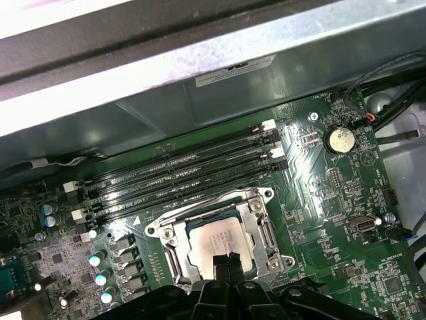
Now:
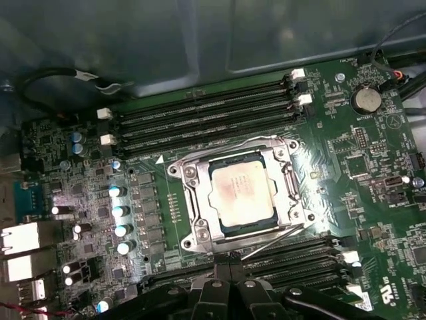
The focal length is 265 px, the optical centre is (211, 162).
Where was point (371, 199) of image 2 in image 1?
[346, 238]
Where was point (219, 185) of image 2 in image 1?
[198, 243]
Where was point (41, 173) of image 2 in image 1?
[17, 247]
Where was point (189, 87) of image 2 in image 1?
[157, 141]
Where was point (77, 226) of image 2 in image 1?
[62, 298]
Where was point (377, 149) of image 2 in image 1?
[351, 188]
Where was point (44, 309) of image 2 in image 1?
out of view
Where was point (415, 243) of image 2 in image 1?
[386, 275]
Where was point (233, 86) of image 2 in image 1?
[204, 136]
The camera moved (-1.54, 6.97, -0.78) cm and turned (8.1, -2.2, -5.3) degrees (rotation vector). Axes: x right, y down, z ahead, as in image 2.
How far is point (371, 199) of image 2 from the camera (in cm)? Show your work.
Match in image 1: (346, 238)
Lens distortion: small
Without the rotation = (346, 238) rotated by (-8.1, 2.2, 5.3) degrees = (357, 297)
Disparity in y = 297 - 199 = 98 px
Pixels from centre = 297 - 162 = 135 px
Depth = (focal length * move down - pixels from centre * move ahead) / disparity = (265 * 6.97 - 135 * (-0.78)) / 98 = (1847.05 - (-105.3)) / 98 = 1952.35 / 98 = 19.9 cm
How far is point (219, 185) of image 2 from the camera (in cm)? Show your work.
Match in image 1: (198, 243)
Lens distortion: small
Without the rotation = (198, 243) rotated by (-8.1, 2.2, 5.3) degrees = (198, 285)
Disparity in y = 285 - 185 = 100 px
Pixels from centre = 285 - 162 = 123 px
Depth = (focal length * move down - pixels from centre * move ahead) / disparity = (265 * 6.97 - 123 * (-0.78)) / 100 = (1847.05 - (-95.94)) / 100 = 1942.99 / 100 = 19.4 cm
